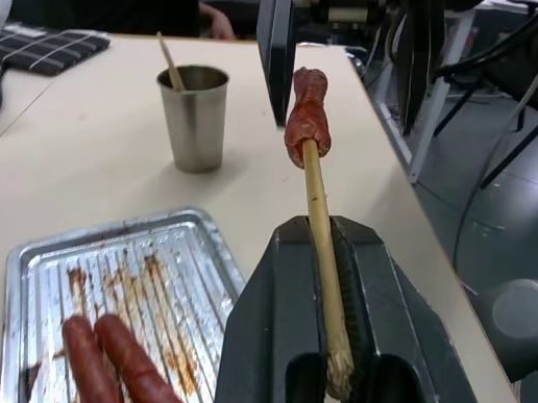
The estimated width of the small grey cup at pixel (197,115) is 5.1 cm.
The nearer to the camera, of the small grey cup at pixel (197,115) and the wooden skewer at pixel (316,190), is the wooden skewer.
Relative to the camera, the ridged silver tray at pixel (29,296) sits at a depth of 26.0 cm.
